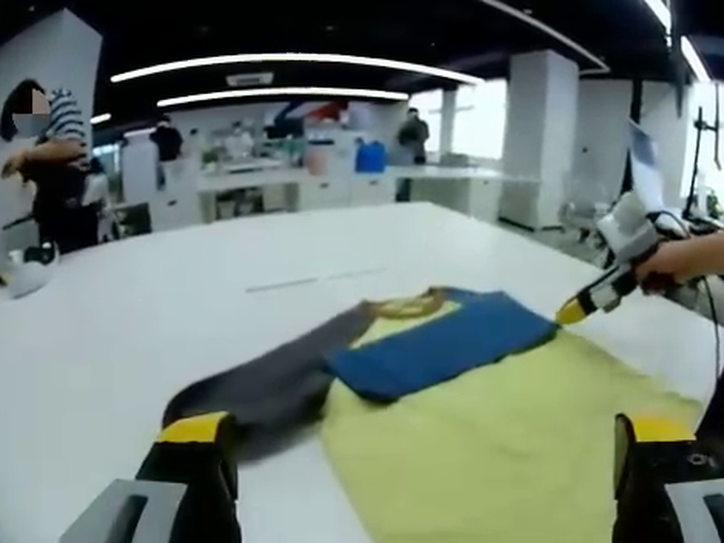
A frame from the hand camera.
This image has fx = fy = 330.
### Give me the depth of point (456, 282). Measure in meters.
Looks like 0.56 m.

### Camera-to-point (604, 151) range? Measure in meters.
Approximately 3.50 m.

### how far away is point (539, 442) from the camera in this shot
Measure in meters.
Depth: 0.23 m.

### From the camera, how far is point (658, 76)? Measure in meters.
2.50 m, roughly.

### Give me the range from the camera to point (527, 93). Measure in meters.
Its depth is about 3.54 m.

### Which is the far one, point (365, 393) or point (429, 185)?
Point (429, 185) lies farther out.

